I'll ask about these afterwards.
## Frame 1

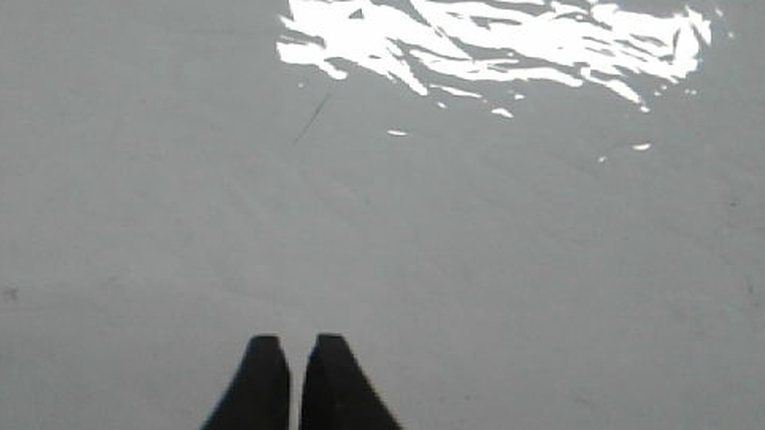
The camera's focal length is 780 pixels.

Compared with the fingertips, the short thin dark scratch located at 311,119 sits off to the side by 0.5 cm to the right.
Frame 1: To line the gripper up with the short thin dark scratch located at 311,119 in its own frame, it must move 1.0 cm up.
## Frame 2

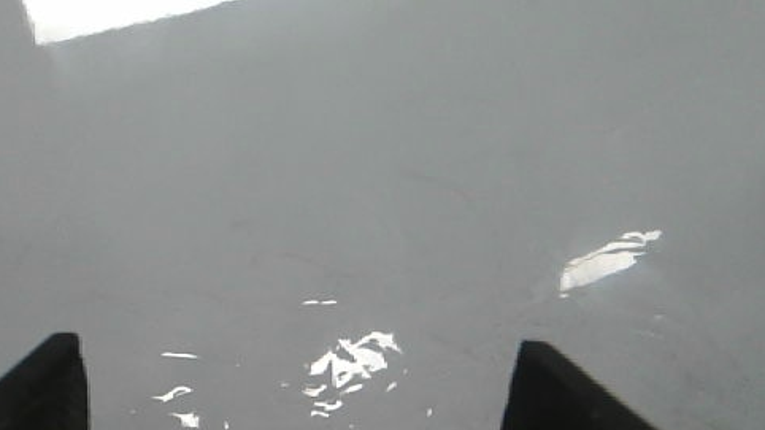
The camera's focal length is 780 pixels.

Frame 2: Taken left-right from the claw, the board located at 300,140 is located 0.3 cm to the right.
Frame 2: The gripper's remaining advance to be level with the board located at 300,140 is 13.5 cm.
